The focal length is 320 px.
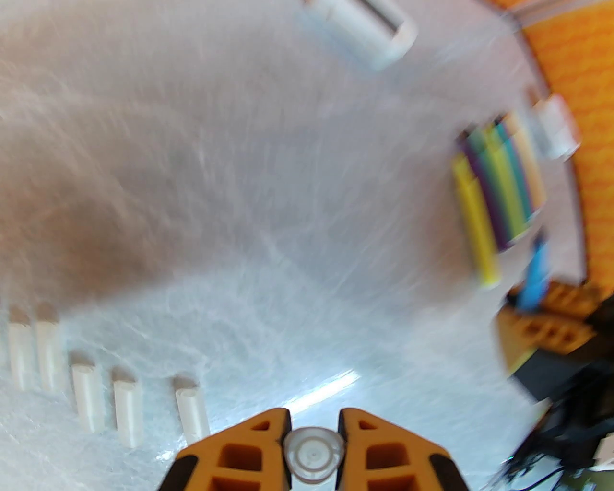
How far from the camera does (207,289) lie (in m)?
0.165

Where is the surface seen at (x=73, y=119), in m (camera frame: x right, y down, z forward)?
(-0.132, -0.079, 0.130)

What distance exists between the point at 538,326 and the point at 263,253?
164 mm

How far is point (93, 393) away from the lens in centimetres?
13.5

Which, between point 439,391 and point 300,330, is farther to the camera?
point 439,391

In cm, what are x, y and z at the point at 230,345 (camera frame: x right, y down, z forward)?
(-4.1, 4.8, 17.0)

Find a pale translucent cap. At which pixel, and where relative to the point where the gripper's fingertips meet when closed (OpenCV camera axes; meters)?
[313,456], offset (0.007, 0.002, -0.024)

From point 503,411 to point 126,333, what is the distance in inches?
15.52

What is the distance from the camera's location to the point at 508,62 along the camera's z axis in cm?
33.0

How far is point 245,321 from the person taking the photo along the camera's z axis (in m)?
0.174

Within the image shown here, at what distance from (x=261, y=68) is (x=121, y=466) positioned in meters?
0.265

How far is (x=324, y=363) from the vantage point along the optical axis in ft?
0.636

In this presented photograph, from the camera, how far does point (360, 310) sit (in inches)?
8.07

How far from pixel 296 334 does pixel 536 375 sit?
147 millimetres

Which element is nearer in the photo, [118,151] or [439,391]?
[118,151]

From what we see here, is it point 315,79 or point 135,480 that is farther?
point 315,79

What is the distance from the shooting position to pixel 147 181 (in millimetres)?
151

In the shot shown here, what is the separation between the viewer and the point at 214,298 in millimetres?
167
